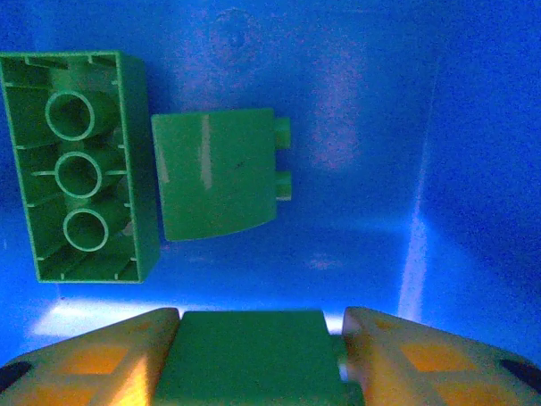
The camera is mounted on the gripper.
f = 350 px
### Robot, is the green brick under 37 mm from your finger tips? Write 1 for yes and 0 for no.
1

